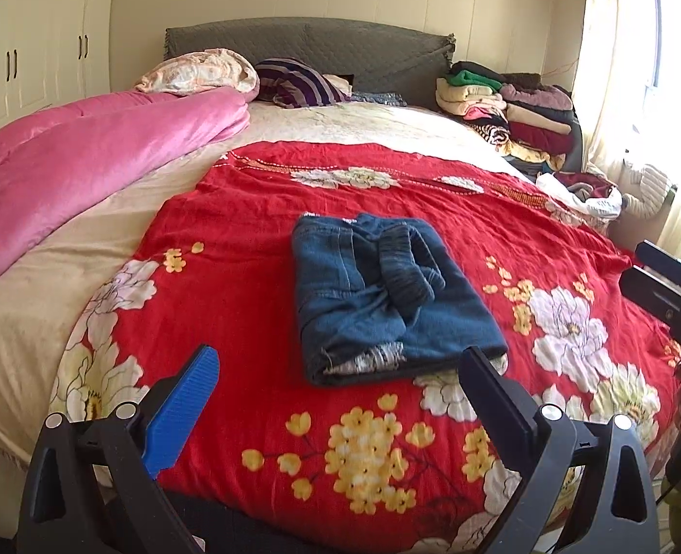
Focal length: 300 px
Operator: how far the surface at (171,77) from the blue denim pants at pixel (384,296)
(in millimetres)
Robot: Around 1189 mm, point to point.
Operator: how far the surface at (279,223) from the red floral bedspread at pixel (254,248)
(in millimetres)
Robot: Around 59 mm, point to point.
Operator: how far the surface at (293,338) from the surface at (156,64)
(in millimetres)
Robot: Around 2708 mm, point to point.
Operator: how far the surface at (313,386) from the surface at (136,320)
(in millimetres)
Robot: Around 182 mm, point to point.
Operator: The red floral bedspread at pixel (254,248) and the blue denim pants at pixel (384,296): which one is nearer to the camera?
Robot: Closer: the blue denim pants
Operator: Depth of the surface at (171,77) minus depth of the surface at (279,223) in millimetres?
Robot: About 428 mm.
Operator: I want the one farther from the camera, the surface at (313,386) or the surface at (156,64).
Robot: The surface at (156,64).
